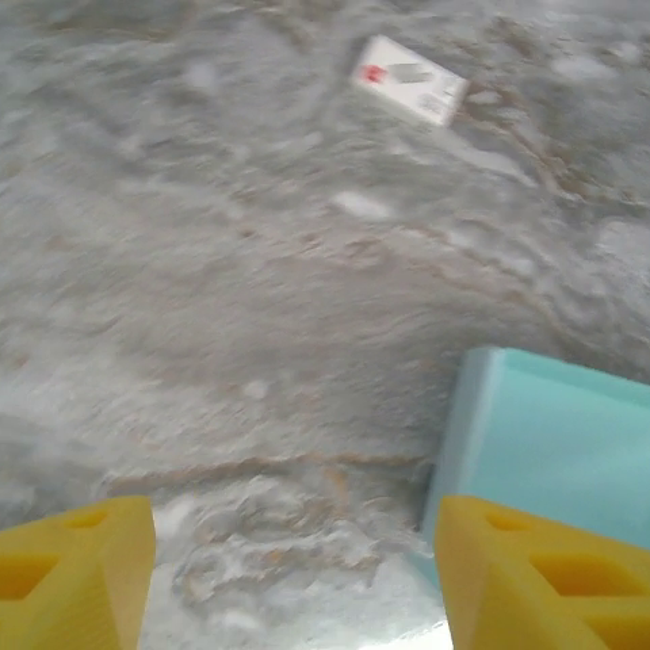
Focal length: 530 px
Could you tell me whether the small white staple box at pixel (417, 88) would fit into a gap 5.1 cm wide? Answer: Yep.
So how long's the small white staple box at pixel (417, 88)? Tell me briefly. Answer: That's around 5.7 cm.
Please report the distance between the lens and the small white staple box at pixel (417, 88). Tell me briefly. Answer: 28.1 cm from the camera.
